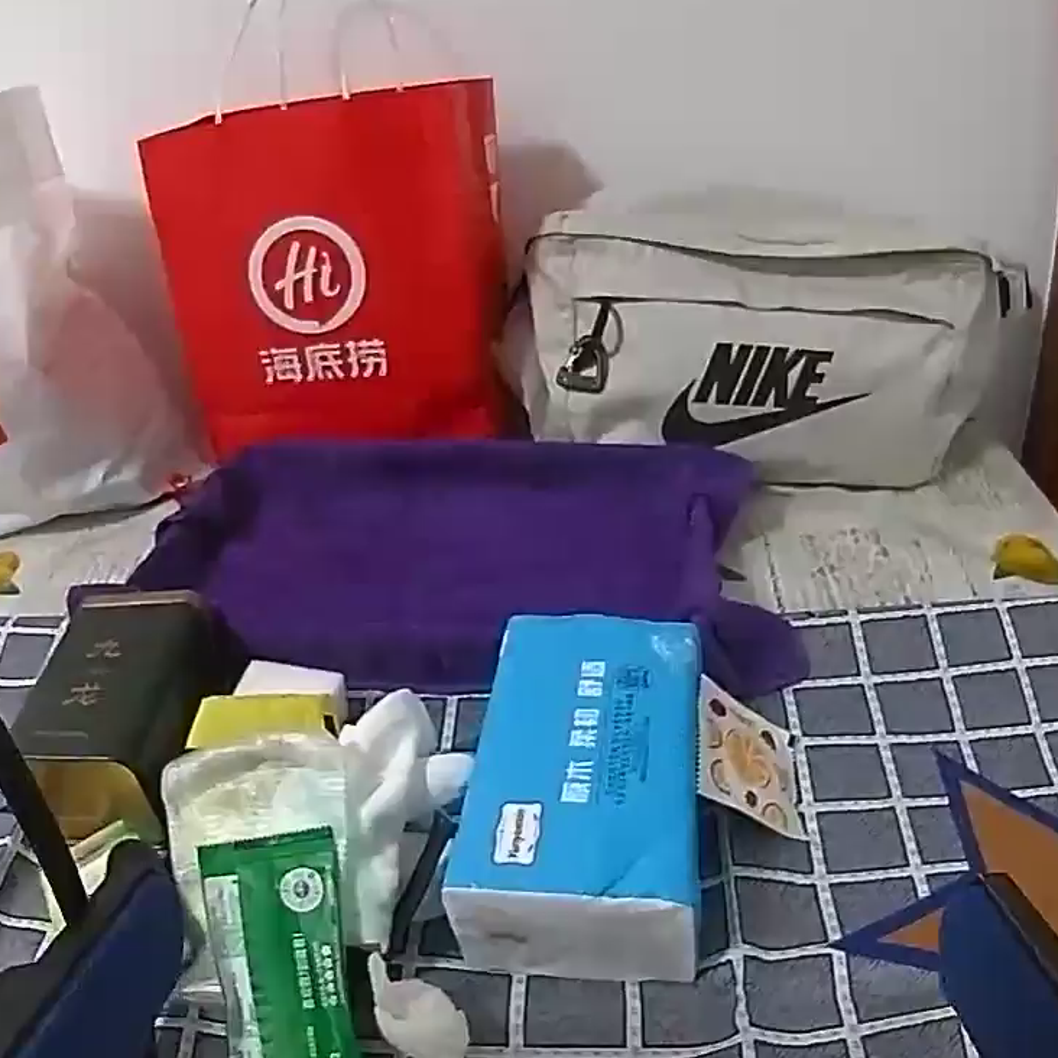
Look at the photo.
estimated width of the blue tissue pack: 8 cm
closer: the red paper bag at (331, 252) or the green sachet: the green sachet
distant one of the blue tissue pack, the purple towel at (380, 565): the purple towel
